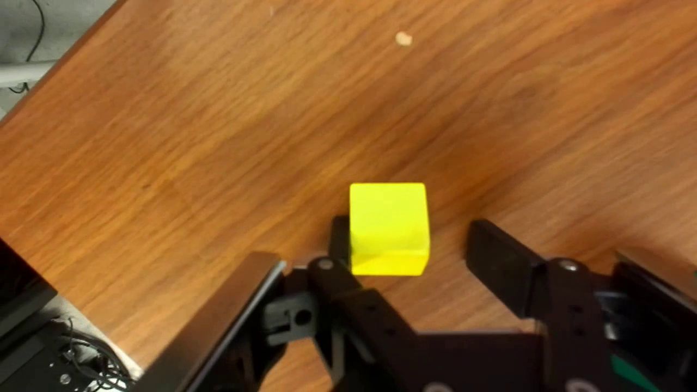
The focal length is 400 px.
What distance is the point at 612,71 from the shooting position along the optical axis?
14.5cm

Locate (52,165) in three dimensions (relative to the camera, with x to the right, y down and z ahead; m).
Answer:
(-0.127, -0.013, 0.170)

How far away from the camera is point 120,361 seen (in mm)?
1161

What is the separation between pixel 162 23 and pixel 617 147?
0.179 m

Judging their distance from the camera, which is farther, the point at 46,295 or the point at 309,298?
the point at 46,295

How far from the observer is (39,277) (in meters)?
1.034

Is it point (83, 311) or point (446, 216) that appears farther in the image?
point (83, 311)

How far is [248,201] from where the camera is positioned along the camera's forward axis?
0.170 metres

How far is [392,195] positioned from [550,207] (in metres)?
0.065

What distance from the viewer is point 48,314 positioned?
1105mm

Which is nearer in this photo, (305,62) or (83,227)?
(305,62)

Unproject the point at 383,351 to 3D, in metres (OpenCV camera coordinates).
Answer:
(0.007, 0.031, 0.079)

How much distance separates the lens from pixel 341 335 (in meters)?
0.104

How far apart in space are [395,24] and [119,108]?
0.113m

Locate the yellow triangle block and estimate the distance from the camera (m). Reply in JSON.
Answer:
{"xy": [389, 225], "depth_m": 0.154}

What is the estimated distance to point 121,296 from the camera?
19.0 cm

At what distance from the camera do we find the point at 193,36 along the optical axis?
0.150 m

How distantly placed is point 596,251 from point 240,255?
0.153 meters
